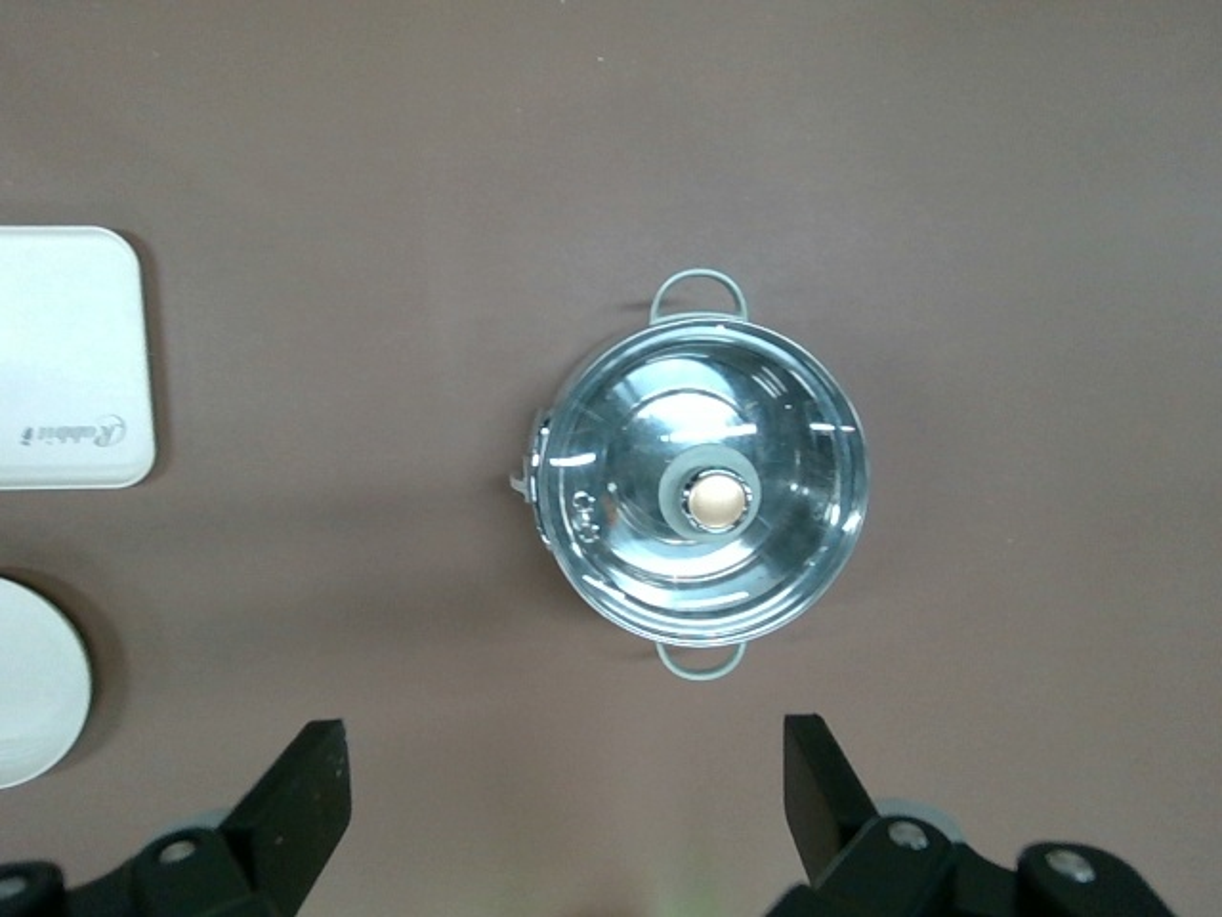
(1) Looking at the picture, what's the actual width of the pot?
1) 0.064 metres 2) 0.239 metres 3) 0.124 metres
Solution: 2) 0.239 metres
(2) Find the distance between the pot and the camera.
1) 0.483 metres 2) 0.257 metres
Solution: 1) 0.483 metres
